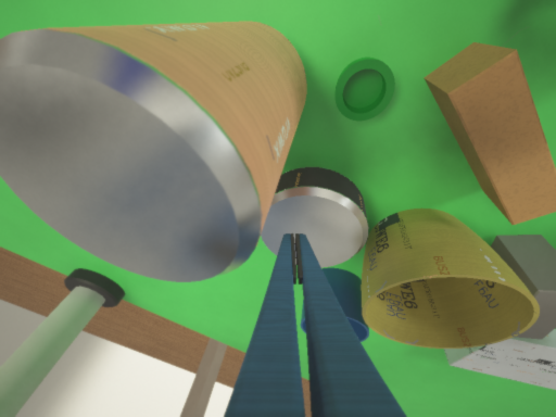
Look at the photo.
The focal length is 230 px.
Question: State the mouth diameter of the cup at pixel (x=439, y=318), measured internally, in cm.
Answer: 9.2 cm

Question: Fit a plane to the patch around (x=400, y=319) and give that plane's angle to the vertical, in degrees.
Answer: 5°

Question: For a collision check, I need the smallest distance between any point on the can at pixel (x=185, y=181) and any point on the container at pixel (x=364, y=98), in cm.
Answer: 1.6 cm

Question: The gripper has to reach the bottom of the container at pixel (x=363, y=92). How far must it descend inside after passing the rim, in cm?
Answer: 1.0 cm

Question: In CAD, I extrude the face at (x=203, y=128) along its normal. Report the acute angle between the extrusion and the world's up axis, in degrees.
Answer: 45°

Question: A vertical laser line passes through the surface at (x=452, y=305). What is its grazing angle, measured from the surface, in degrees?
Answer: 8°

